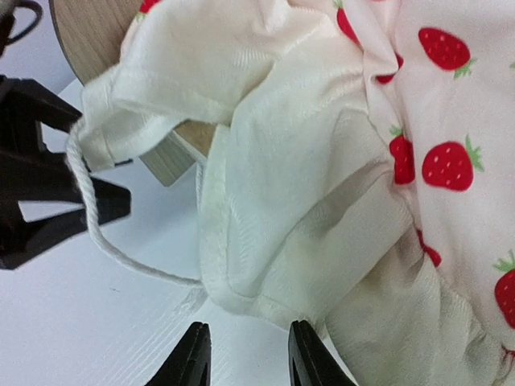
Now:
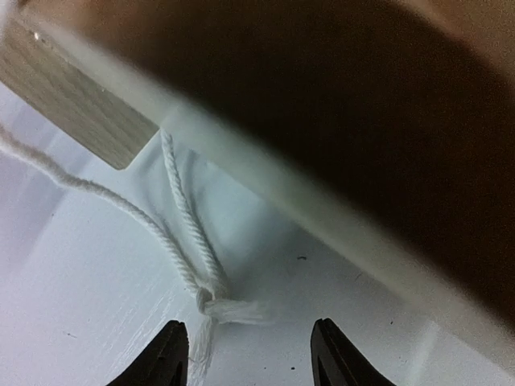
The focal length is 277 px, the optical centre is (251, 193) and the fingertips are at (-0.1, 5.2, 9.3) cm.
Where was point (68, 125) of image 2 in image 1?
[143, 156]
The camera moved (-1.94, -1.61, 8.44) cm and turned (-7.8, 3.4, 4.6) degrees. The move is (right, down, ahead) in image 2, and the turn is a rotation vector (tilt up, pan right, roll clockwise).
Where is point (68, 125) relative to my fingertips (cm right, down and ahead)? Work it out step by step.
Same point in image 1: (143, 156)
Lens distortion: too large to triangulate
Estimated depth ≈ 9.7 cm
Right of the camera ≈ -7.7 cm
Down from the camera ≈ -2.8 cm
From the fingertips = (right, down, depth) - fingertips = (-7.7, -2.8, 9.7) - (-0.1, 5.2, 9.3) = (-7.6, -8.0, 0.4) cm
Would the fingertips close on that exact spot? no
